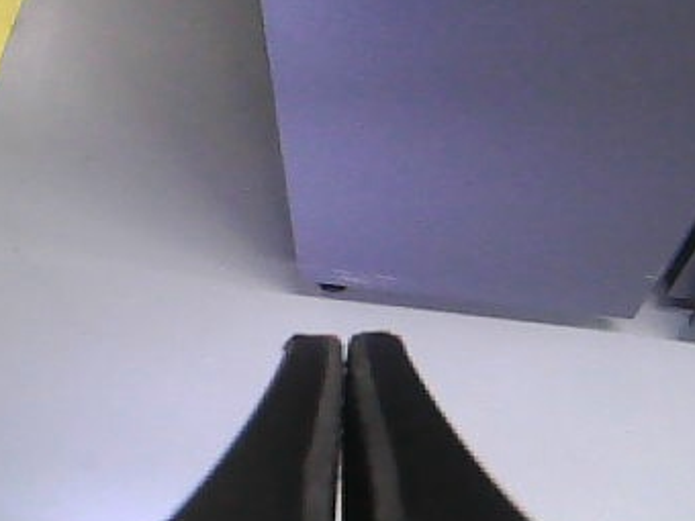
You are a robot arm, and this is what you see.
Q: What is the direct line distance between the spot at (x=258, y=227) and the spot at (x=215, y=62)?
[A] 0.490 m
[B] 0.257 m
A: [B] 0.257 m
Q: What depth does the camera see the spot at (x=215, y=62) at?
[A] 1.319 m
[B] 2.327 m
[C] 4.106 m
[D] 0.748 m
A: [A] 1.319 m
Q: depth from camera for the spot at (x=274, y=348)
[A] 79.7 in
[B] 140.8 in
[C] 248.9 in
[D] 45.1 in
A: [D] 45.1 in
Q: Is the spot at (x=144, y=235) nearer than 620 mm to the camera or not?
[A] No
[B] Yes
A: [A] No
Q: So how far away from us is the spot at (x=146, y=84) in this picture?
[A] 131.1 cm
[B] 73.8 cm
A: [A] 131.1 cm
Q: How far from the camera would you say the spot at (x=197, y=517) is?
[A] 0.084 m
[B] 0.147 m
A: [A] 0.084 m
